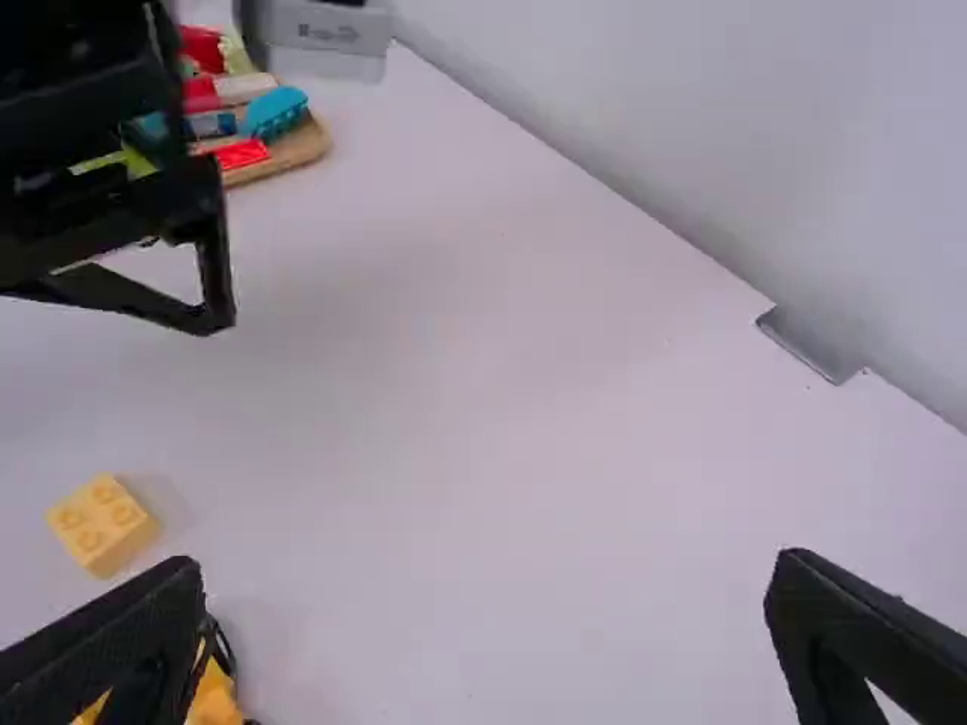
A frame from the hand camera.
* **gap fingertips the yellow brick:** 24.4 cm
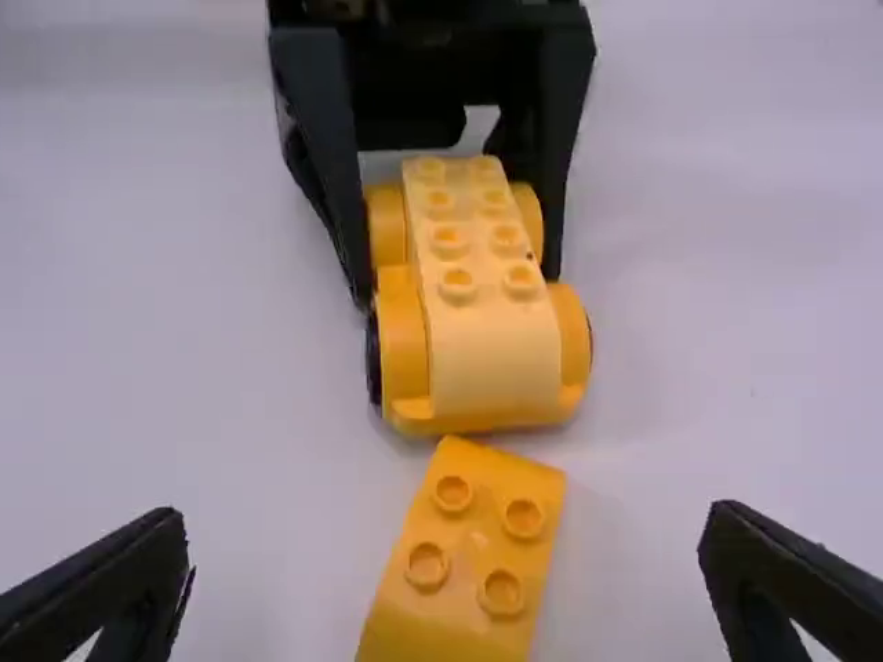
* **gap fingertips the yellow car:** 4.9 cm
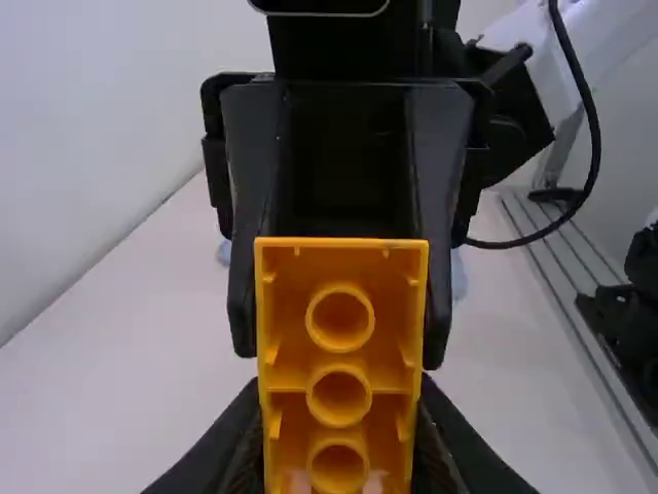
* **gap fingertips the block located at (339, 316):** 2.5 cm
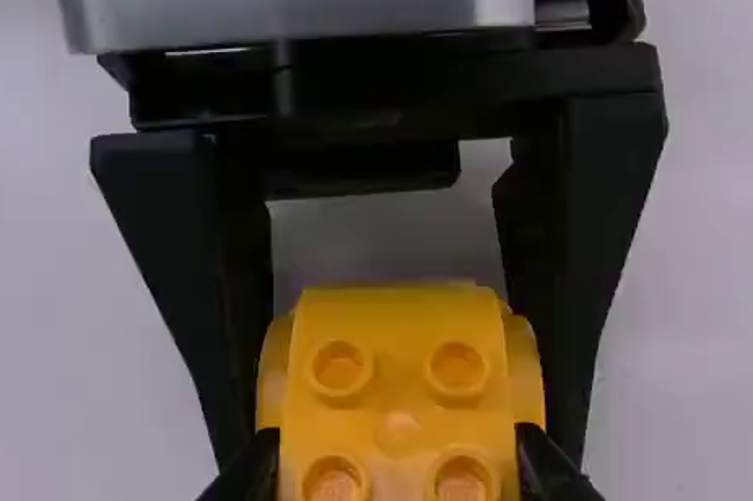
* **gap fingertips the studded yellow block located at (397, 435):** 0.6 cm
